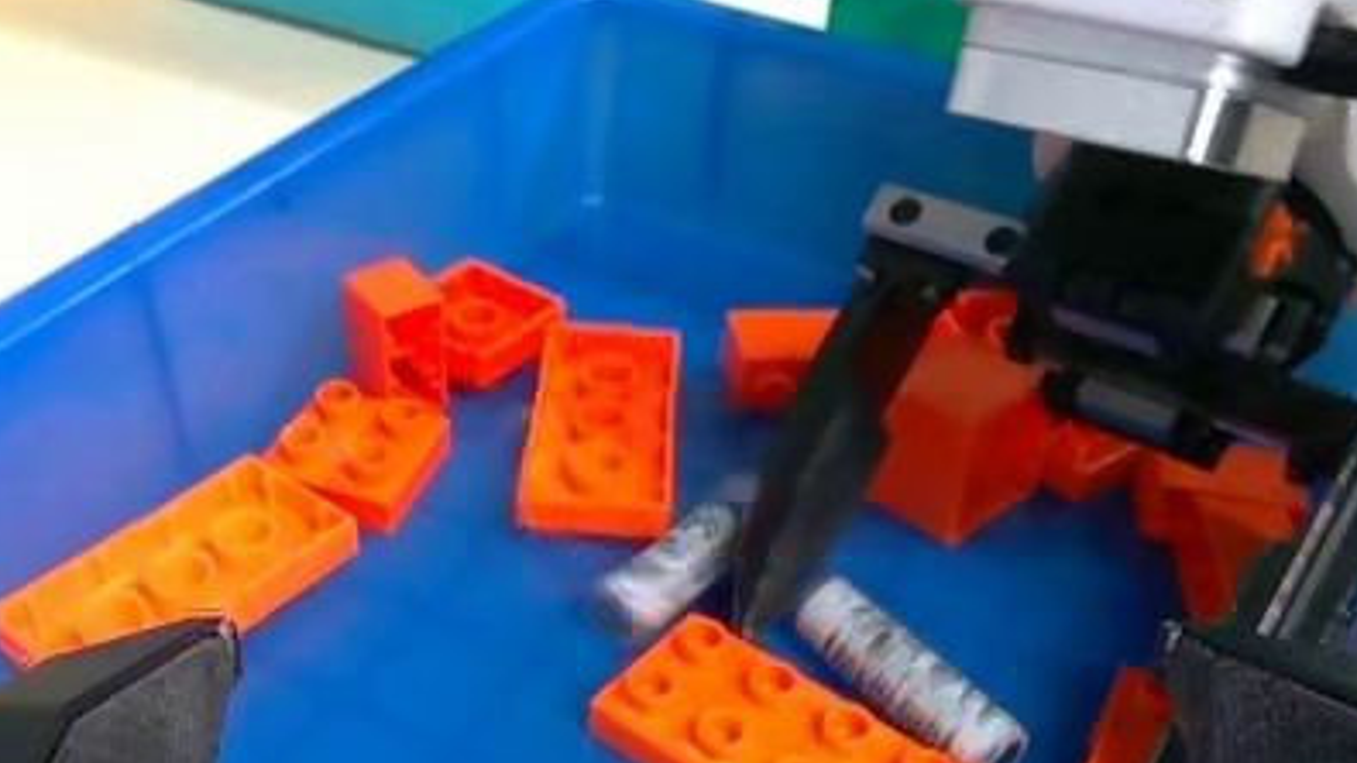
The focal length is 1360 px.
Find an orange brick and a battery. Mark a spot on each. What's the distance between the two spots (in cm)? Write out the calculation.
Orange brick: pixel (709, 713), depth ≈ 22.6 cm
Battery: pixel (870, 651), depth ≈ 23.9 cm
Difference in the image plane ≈ 3.1 cm
Depth difference = 23.9 - 22.6 = 1.3 cm
Distance = sqrt(difference in the image plane^2 + depth difference^2) = sqrt(3.1^2 + 1.3^2) = 3.4 cm
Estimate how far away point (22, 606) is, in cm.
23.5
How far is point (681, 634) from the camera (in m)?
0.241
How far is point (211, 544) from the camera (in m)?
0.251
